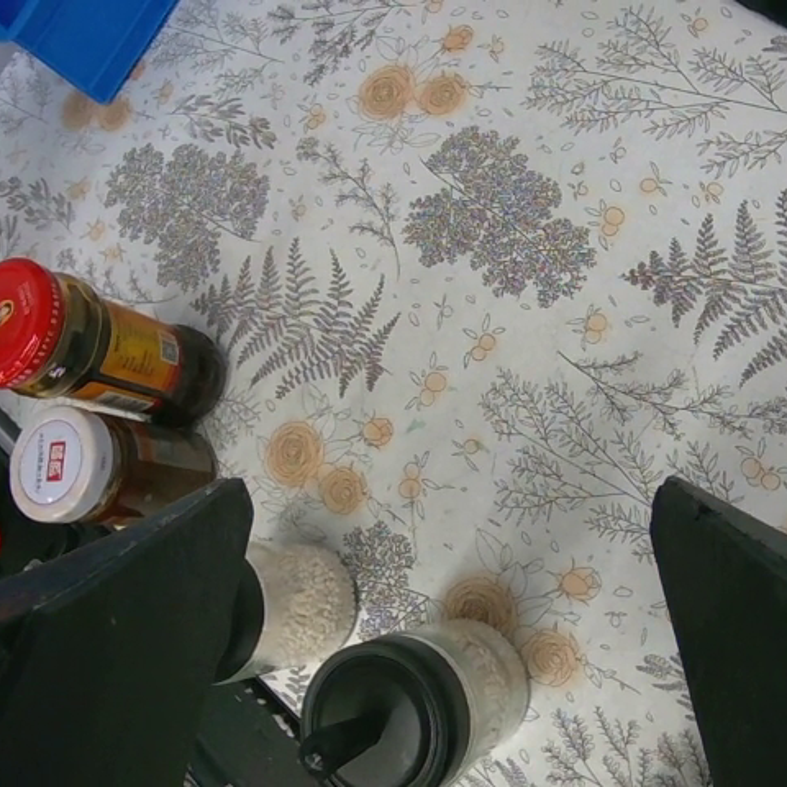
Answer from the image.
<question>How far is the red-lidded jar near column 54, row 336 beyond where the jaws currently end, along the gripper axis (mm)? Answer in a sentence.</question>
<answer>The fingertips would come level with the red-lidded jar near column 54, row 336 after a forward move of 158 millimetres.</answer>
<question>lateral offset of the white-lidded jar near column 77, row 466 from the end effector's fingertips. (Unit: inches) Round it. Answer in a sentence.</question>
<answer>The off-center distance of the white-lidded jar near column 77, row 466 from the gripper centerline is 7 inches to the left.</answer>
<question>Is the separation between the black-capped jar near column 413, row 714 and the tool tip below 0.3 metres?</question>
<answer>Yep.</answer>
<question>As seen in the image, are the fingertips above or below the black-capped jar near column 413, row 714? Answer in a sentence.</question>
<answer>The fingertips appear above the black-capped jar near column 413, row 714 in the image.</answer>
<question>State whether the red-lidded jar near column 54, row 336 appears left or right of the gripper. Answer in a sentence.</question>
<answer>In the photo, the red-lidded jar near column 54, row 336 is found to the left of the gripper.</answer>
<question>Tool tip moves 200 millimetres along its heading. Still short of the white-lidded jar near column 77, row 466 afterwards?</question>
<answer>Nope.</answer>
